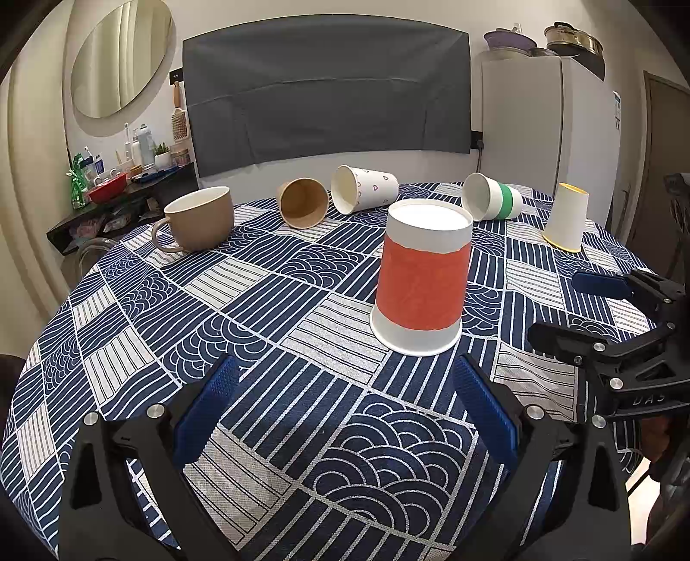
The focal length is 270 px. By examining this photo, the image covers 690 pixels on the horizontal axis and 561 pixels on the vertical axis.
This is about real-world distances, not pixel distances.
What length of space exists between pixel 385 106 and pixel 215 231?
0.873 m

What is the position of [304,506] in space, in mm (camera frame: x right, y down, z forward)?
(-19, 111, 95)

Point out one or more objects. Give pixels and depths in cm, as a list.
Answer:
- tan mug (201, 225): 29.2 cm
- green-banded cup (492, 203): 32.6 cm
- heart-print cup (365, 194): 36.1 cm
- brown paper cup (302, 208): 38.4 cm
- round counter (130, 311): 22.0 cm
- red-banded paper cup (421, 281): 14.8 cm

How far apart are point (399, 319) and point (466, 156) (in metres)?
1.154

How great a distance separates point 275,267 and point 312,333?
0.363 ft

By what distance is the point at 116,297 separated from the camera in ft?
0.796

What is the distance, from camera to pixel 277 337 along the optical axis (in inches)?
7.66

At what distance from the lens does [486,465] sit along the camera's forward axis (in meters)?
0.102

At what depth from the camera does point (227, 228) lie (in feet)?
1.076

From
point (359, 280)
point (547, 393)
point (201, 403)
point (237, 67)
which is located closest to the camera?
point (201, 403)

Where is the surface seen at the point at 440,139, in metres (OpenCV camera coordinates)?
(0.406, -0.599, 0.955)

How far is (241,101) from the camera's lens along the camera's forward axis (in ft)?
2.476

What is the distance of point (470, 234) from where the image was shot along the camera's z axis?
14.1 centimetres

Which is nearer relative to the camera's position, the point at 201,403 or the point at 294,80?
the point at 201,403

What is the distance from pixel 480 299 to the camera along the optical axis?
21.8 centimetres

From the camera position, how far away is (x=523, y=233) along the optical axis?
33.2cm

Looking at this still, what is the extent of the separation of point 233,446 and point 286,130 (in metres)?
0.989
